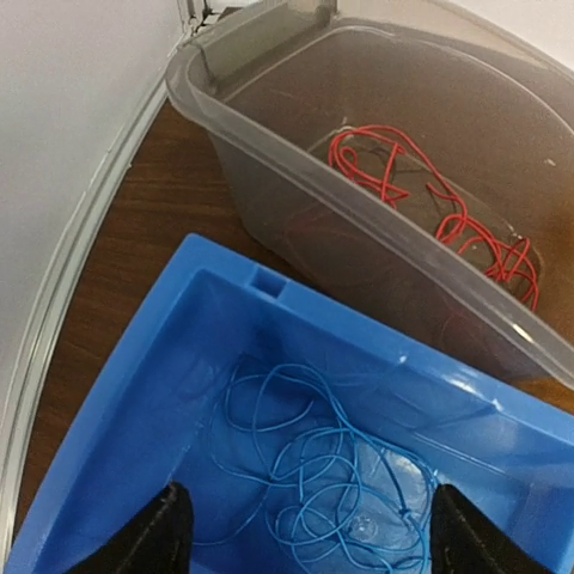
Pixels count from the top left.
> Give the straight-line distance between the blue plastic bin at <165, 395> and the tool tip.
Around 8.9 centimeters, I'd say.
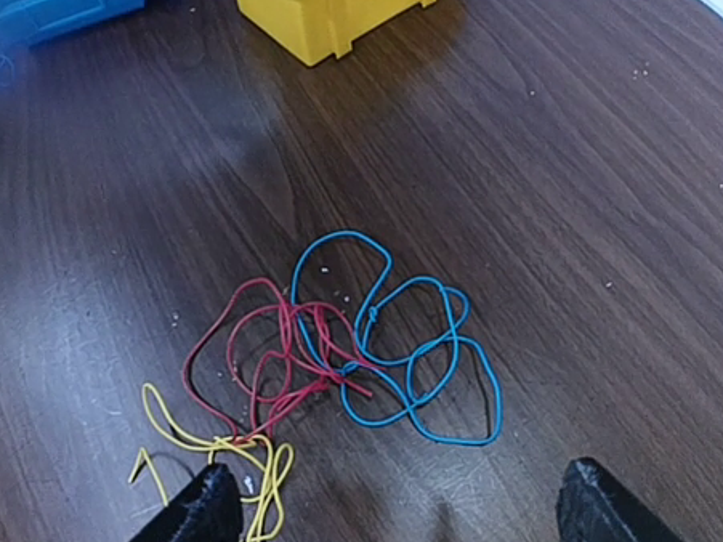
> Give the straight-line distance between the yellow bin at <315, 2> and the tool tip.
Around 31.1 centimeters, I'd say.
